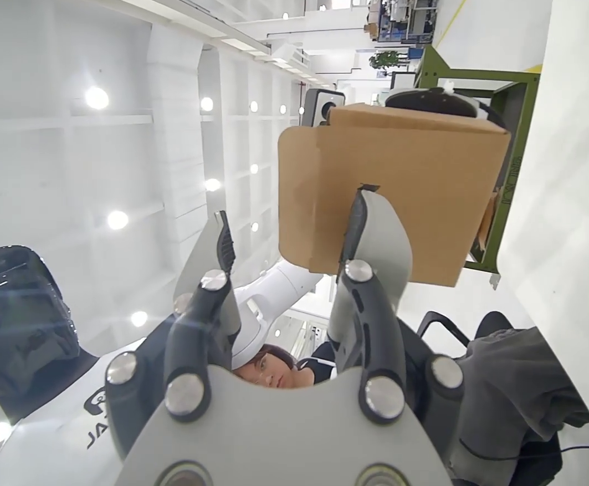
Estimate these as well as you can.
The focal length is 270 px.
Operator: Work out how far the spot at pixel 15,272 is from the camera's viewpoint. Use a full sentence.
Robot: The spot at pixel 15,272 is at a depth of 38.5 cm.
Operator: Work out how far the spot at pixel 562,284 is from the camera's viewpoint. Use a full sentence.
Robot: The spot at pixel 562,284 is at a depth of 33.7 cm.
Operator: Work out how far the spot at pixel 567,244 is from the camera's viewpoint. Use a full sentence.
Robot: The spot at pixel 567,244 is at a depth of 32.9 cm.
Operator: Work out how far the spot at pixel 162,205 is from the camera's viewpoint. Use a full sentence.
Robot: The spot at pixel 162,205 is at a depth of 430.2 cm.
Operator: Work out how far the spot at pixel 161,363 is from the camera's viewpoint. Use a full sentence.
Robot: The spot at pixel 161,363 is at a depth of 7.4 cm.
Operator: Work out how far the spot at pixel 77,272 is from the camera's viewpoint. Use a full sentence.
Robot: The spot at pixel 77,272 is at a depth of 348.2 cm.
